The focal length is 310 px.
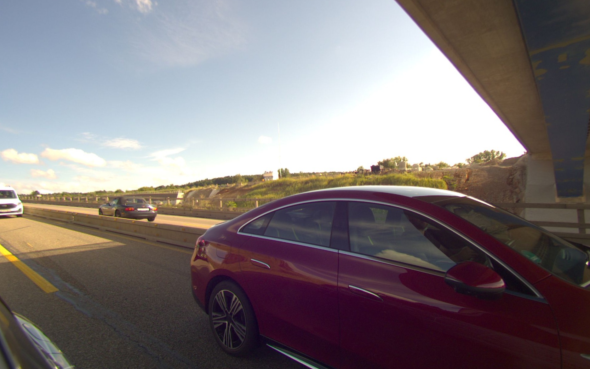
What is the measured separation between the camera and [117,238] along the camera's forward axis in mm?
9526

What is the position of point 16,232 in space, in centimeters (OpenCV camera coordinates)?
(-1029, 171, 1154)

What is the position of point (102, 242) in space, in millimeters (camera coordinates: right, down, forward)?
(-5369, 1583, 8716)

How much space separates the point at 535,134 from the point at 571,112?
42.1ft

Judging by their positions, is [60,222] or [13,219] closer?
[60,222]

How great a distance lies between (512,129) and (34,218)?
114 ft

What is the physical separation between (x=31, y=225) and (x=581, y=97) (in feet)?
87.2

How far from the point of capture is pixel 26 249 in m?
7.85

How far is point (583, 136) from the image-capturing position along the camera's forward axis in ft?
68.8

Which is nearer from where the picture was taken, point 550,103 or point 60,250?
point 60,250

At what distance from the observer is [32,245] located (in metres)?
8.65

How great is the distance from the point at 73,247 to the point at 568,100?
2201cm

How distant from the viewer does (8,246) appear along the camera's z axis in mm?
8454

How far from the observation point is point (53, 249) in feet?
25.9

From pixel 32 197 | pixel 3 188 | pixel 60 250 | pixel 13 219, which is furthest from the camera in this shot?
pixel 32 197

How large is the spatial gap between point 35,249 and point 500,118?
87.4ft

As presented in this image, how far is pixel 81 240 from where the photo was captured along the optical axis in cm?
926

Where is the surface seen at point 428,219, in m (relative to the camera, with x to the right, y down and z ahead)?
(1.31, 0.33, 3.09)

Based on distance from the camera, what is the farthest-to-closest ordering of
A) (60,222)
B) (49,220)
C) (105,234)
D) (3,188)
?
1. (3,188)
2. (49,220)
3. (60,222)
4. (105,234)

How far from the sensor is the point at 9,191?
19.4 metres

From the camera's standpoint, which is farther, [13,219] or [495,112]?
[495,112]

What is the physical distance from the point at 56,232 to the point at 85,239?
3281mm

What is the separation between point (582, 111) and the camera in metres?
17.5
